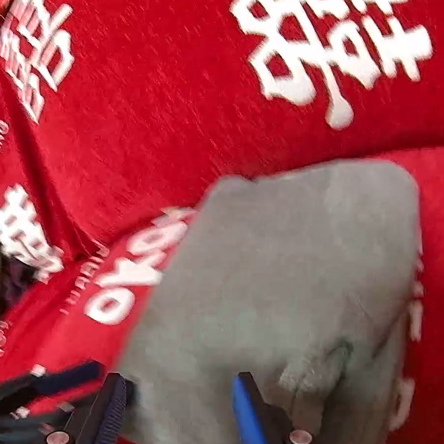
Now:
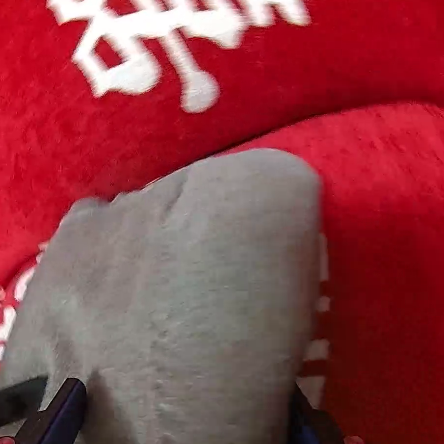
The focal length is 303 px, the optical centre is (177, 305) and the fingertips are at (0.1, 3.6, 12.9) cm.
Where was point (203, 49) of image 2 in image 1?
[346, 84]
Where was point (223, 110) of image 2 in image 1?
[354, 130]
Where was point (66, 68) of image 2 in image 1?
[239, 69]
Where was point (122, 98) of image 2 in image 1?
[282, 104]
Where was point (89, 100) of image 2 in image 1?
[255, 98]
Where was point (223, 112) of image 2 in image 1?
[353, 131]
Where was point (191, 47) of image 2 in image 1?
[338, 80]
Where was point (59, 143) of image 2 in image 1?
[221, 125]
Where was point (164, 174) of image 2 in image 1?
[300, 168]
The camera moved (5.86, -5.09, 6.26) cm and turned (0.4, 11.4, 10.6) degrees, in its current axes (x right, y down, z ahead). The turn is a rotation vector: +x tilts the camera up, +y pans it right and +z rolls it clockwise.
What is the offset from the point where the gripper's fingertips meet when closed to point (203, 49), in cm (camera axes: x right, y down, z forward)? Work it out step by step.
Match in image 1: (346, 84)
Lens distortion: too large to triangulate
Depth ~ 14.6 cm
Right of the camera ~ 1.8 cm
Down from the camera ~ -17.0 cm
From the fingertips = (right, down, depth) - fingertips = (1.8, -17.0, 14.6) - (0.1, 3.6, 12.9) = (1.7, -20.6, 1.7) cm
Would closing now pinch that exact spot? no
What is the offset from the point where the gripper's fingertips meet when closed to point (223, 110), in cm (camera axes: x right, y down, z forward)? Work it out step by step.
Match in image 1: (354, 130)
Lens distortion: too large to triangulate
Depth ~ 19.2 cm
Right of the camera ~ 3.5 cm
Down from the camera ~ -14.7 cm
From the fingertips = (right, down, depth) - fingertips = (3.5, -14.7, 19.2) - (0.1, 3.6, 12.9) = (3.4, -18.3, 6.3) cm
Would closing now pinch that exact spot? no
